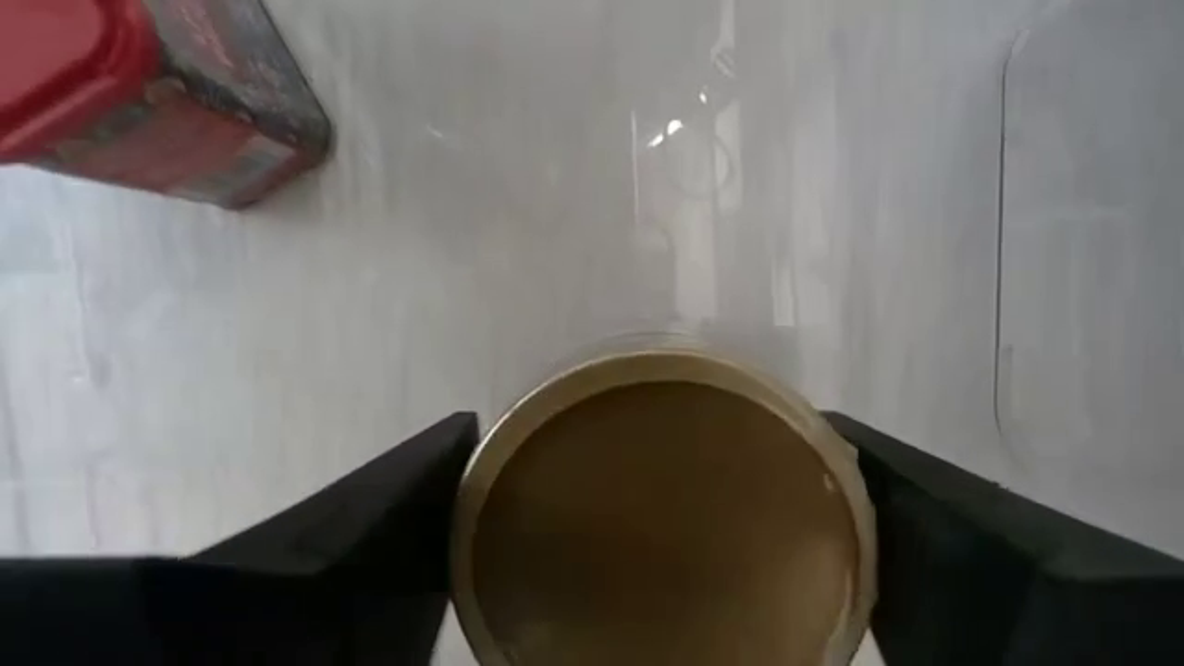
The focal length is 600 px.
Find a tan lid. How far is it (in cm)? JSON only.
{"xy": [661, 509], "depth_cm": 8.3}
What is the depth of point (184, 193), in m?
0.16
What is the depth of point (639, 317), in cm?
19.0
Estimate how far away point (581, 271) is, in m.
0.19
